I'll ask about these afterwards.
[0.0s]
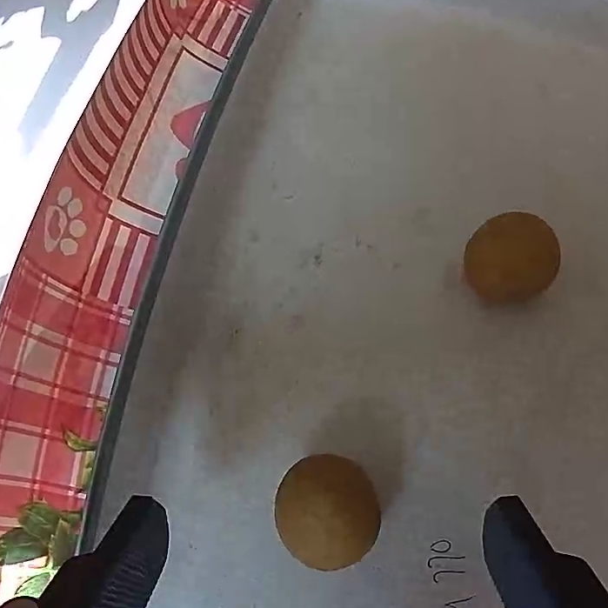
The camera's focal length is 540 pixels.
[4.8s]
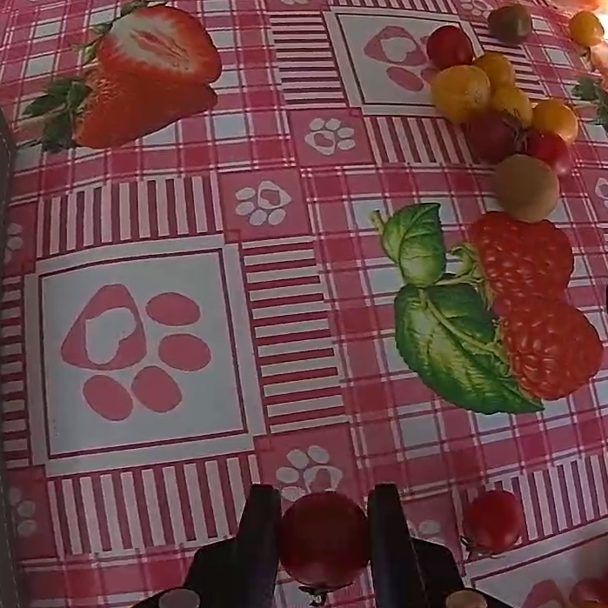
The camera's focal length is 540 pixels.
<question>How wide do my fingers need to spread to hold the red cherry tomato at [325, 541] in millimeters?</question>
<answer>21 millimeters</answer>
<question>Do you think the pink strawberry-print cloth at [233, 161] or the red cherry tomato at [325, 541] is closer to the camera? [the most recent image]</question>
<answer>the red cherry tomato</answer>
